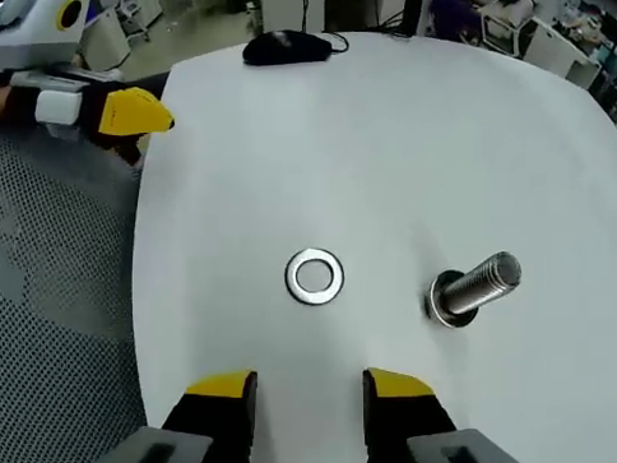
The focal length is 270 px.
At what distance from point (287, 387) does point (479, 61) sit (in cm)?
56.1

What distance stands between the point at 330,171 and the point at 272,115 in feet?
0.300

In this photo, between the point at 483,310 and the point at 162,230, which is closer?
the point at 483,310

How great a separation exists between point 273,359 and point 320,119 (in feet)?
0.675

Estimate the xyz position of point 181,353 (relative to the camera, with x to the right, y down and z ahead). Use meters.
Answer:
(-0.080, 0.076, 0.144)

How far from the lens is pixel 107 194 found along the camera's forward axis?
187 mm

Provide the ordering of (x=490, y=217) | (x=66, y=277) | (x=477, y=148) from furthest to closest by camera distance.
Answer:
(x=477, y=148), (x=490, y=217), (x=66, y=277)

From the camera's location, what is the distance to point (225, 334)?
0.494 ft

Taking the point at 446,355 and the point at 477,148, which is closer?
the point at 446,355

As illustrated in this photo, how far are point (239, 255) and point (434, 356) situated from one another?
0.470 feet

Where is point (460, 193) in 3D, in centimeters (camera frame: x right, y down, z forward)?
(12.7, -3.4, 19.9)

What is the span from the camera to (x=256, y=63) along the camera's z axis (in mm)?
292

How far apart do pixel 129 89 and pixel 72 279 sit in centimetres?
14.1

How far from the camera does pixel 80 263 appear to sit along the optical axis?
14.9 centimetres

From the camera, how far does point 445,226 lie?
7.26 inches

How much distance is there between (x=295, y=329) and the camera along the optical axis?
15.2cm

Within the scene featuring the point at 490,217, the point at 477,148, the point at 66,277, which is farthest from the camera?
the point at 477,148

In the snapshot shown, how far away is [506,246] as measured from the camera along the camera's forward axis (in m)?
0.176

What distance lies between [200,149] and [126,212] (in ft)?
0.292

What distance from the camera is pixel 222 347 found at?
14.7 cm

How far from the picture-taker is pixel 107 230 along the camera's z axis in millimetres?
181

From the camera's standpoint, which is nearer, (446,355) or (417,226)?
(446,355)

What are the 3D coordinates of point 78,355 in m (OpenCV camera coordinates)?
(-0.161, 0.083, 0.121)
